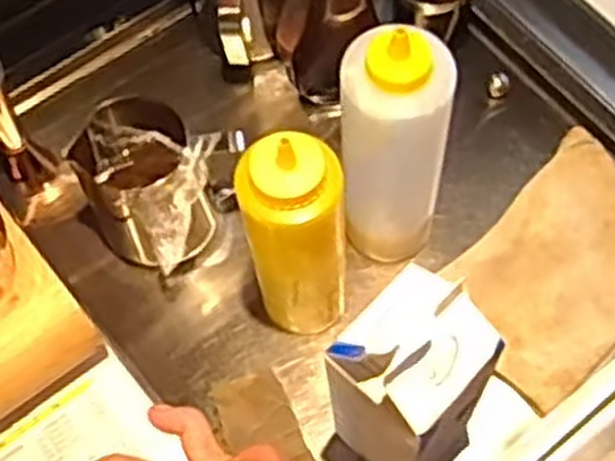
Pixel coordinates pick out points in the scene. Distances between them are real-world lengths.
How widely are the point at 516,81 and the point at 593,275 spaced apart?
7.59 inches

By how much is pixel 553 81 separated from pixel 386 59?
0.276 meters

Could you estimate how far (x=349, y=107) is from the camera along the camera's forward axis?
55.6cm

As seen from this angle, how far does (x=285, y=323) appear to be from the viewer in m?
0.684

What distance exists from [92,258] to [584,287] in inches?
15.08

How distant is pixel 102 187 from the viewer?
2.092 ft

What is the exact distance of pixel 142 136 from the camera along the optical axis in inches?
25.17

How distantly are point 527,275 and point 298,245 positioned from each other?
205 millimetres

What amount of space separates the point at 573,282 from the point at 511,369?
3.37 inches

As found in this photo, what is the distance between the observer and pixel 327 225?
565mm

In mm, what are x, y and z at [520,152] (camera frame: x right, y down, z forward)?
(178, -65, 748)

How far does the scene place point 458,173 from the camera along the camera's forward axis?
732 millimetres

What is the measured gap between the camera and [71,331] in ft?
2.049

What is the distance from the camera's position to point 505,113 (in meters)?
0.775

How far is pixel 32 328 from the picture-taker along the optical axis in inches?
23.95

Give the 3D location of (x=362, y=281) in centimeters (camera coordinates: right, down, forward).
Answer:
(4.5, 4.1, 72.0)

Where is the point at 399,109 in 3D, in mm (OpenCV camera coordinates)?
(56, -70, 542)

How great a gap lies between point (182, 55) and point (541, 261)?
36.7cm
